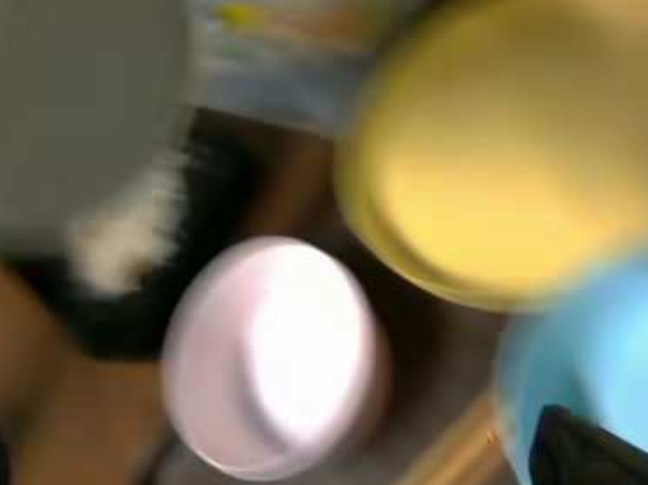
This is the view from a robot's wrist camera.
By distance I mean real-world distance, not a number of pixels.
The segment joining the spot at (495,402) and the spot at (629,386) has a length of 53 millimeters.
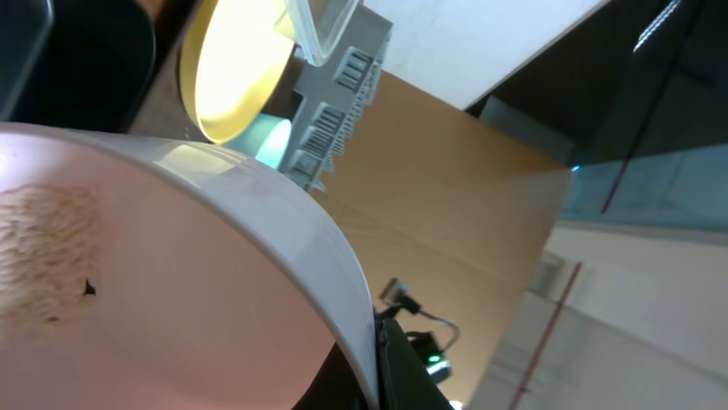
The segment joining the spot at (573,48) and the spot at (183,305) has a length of 1360 millimeters.
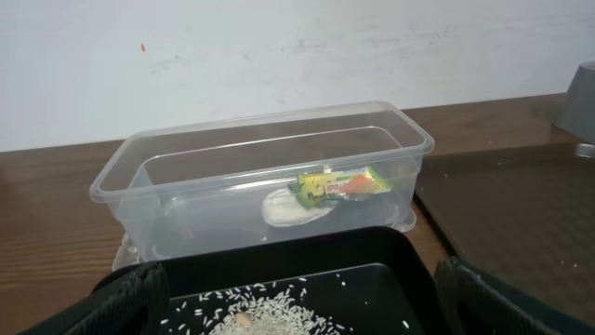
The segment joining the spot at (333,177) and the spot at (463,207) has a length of 183 millimeters.
